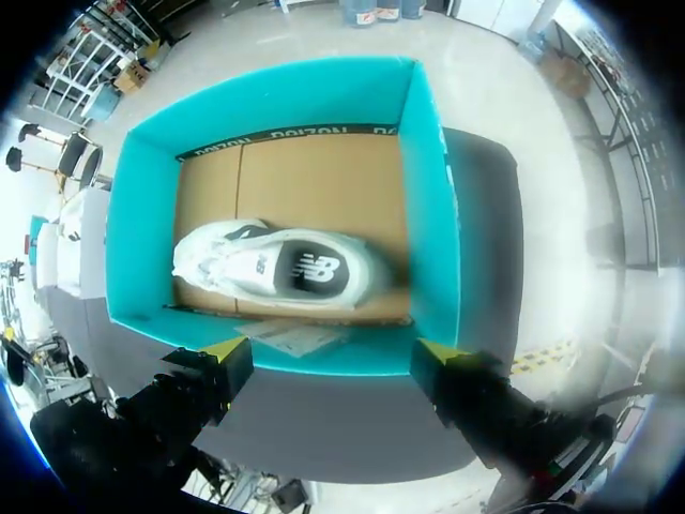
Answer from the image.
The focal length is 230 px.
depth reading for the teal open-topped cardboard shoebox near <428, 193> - 19.8 cm
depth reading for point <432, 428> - 28.9 cm
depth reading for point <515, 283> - 28.0 cm
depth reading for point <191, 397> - 5.3 cm
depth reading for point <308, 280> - 26.0 cm
